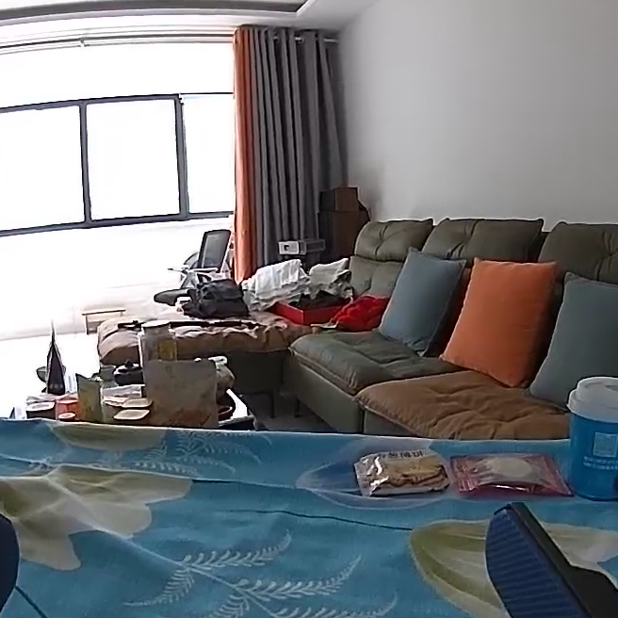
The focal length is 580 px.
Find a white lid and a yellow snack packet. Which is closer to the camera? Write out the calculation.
White lid: at (608, 398), depth ≈ 32.4 cm
Yellow snack packet: at (401, 473), depth ≈ 37.3 cm
Compare the depths: 32.4 < 37.3
Closer to the camera: white lid
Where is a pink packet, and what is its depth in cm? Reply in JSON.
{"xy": [510, 476], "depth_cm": 36.5}
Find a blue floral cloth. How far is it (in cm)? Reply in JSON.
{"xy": [246, 608], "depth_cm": 26.1}
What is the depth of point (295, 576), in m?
0.286
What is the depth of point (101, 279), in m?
4.348
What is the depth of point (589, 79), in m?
1.643
